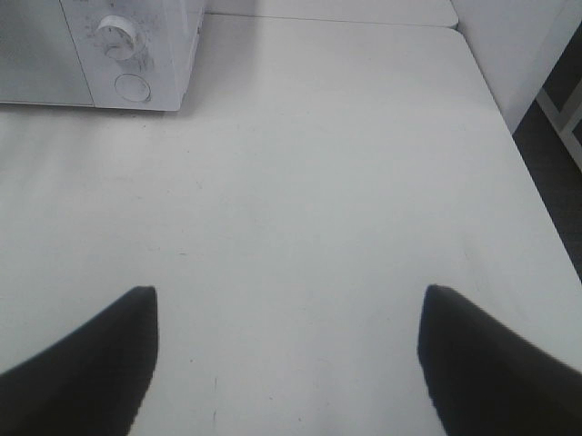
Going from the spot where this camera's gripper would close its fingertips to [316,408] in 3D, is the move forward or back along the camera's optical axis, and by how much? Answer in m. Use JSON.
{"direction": "forward", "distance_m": 0.217}

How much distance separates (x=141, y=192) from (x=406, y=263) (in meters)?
0.267

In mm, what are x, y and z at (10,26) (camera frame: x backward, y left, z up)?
(-430, 263, 164)

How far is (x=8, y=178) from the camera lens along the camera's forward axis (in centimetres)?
45.5

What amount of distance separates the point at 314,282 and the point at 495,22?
1.437 feet

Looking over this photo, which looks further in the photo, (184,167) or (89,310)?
(184,167)

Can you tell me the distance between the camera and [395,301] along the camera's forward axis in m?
0.397

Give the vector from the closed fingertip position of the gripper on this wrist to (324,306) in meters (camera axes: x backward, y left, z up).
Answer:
(-0.268, -0.028, -0.059)

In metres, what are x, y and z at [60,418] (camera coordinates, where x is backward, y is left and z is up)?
(-0.070, 0.035, -0.033)

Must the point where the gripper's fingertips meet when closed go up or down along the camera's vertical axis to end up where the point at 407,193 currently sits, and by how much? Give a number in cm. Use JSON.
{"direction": "up", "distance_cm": 4.0}

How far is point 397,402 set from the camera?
13.53 inches

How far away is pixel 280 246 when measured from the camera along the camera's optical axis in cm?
42.4

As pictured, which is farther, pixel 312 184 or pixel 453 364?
pixel 312 184

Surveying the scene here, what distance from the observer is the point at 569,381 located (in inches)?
2.96

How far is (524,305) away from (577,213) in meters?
1.229

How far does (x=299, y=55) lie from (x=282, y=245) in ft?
1.027

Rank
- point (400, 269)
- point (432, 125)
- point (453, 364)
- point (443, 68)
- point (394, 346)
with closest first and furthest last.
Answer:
point (453, 364) < point (394, 346) < point (400, 269) < point (432, 125) < point (443, 68)

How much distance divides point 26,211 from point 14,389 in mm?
416

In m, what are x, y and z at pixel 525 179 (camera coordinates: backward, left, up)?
(-0.504, -0.258, 0.024)

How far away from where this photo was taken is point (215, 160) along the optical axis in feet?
1.600

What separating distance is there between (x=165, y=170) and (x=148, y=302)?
38.2 cm

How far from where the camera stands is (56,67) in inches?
18.28

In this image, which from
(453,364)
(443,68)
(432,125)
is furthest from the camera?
(443,68)

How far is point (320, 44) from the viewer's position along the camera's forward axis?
645 millimetres

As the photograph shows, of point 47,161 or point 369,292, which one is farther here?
point 47,161

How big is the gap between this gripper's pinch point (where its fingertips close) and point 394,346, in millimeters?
278

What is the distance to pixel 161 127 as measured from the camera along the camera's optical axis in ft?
1.689
